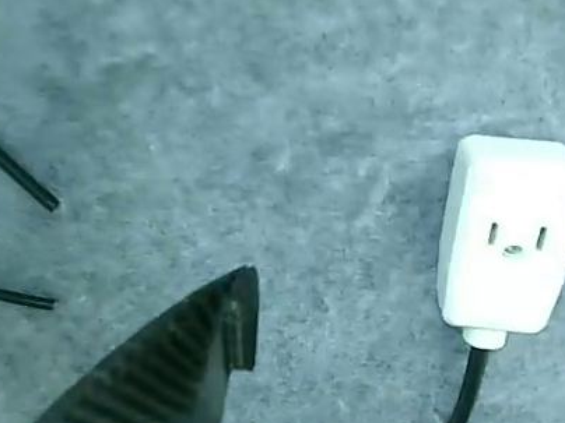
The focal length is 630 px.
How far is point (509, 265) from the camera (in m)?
0.157
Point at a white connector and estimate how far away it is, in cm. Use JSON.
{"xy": [519, 193], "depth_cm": 15.0}
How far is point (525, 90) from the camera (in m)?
0.165
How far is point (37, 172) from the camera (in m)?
0.177
